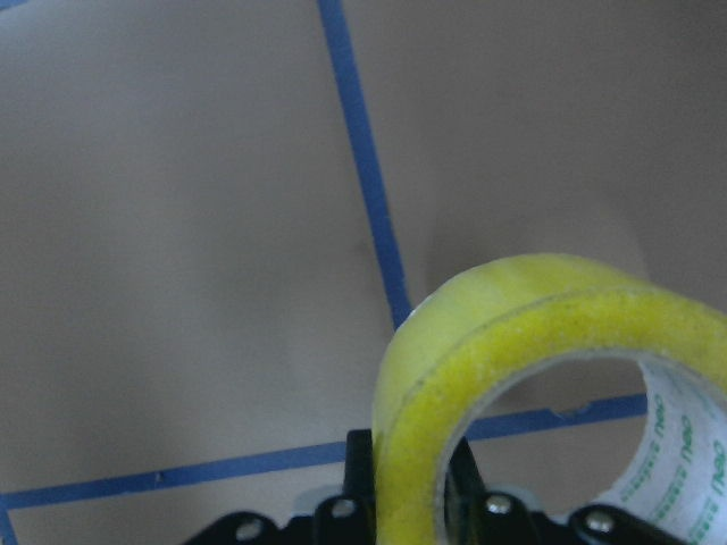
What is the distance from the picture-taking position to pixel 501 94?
8.46 inches

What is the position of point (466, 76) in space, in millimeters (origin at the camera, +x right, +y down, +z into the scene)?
(41, -80, 216)

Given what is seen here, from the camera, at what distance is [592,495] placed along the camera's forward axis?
0.776 ft

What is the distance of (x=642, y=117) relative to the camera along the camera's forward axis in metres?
0.209

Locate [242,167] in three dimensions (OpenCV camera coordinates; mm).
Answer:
(-55, -47, 235)

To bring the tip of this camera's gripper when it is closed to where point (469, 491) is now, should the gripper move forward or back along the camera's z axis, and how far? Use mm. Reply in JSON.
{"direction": "back", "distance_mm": 38}

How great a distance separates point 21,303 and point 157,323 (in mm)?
74

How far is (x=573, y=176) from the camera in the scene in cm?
21.6

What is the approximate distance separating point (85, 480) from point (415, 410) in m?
0.228

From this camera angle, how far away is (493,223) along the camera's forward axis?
0.734ft

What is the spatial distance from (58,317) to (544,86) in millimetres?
249

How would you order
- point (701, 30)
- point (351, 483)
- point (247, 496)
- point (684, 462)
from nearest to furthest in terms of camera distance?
point (351, 483) → point (684, 462) → point (701, 30) → point (247, 496)

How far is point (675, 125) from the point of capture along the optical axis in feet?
0.681

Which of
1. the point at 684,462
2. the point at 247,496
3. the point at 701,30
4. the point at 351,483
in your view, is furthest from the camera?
the point at 247,496

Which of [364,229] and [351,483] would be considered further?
[364,229]

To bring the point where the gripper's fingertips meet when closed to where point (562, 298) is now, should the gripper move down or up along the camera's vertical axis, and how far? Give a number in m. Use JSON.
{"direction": "up", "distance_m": 0.052}

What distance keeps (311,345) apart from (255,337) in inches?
1.08

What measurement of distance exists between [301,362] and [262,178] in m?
0.086

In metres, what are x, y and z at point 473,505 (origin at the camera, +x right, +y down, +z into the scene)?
(0.023, 0.050, 0.114)

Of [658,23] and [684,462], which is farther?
[658,23]

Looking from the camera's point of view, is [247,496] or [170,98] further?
[247,496]

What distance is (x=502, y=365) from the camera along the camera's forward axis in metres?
0.126

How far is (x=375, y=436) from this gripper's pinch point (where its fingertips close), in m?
0.020

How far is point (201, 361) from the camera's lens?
0.254m

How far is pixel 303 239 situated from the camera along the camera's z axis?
23.7cm

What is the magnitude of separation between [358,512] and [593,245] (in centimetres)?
15.7

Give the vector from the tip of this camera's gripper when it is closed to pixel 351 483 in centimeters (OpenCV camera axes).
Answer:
(-1.5, -0.7, -3.3)
